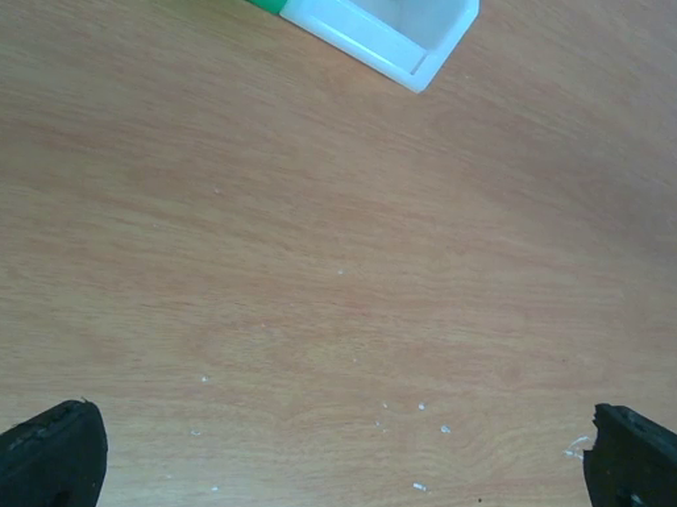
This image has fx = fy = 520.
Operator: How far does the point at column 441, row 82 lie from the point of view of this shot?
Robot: In camera coordinates, the point at column 441, row 82 has a depth of 434 millimetres.
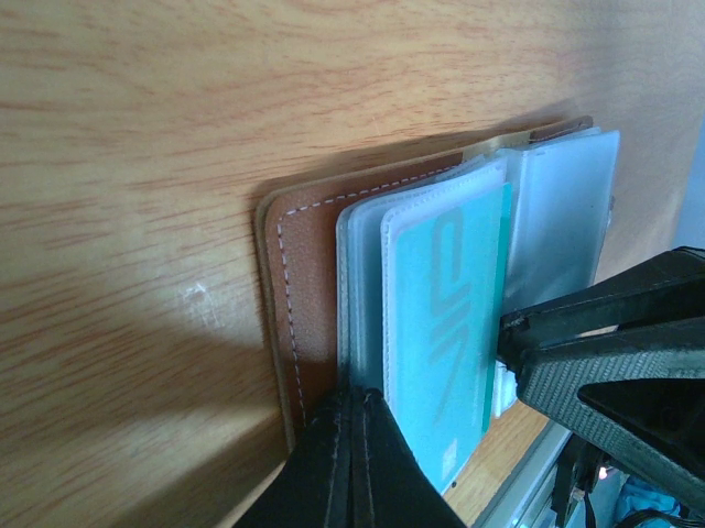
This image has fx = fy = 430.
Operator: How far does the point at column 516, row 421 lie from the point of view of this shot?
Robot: In camera coordinates, the point at column 516, row 421 has a depth of 210 millimetres.
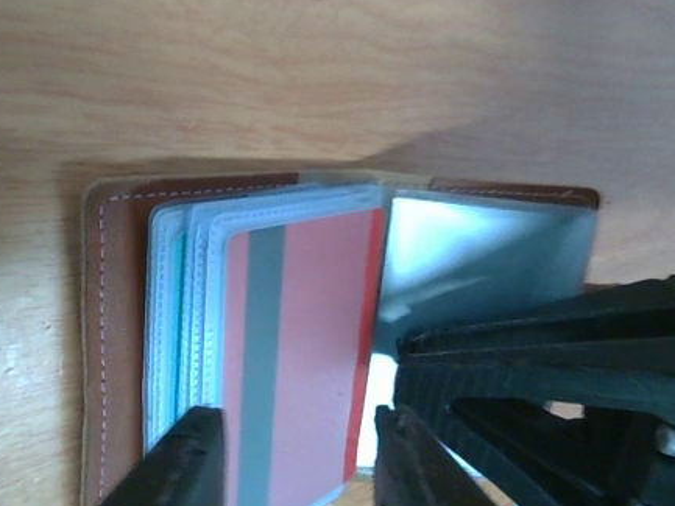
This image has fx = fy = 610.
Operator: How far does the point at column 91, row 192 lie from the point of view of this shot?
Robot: In camera coordinates, the point at column 91, row 192 has a depth of 122 millimetres.
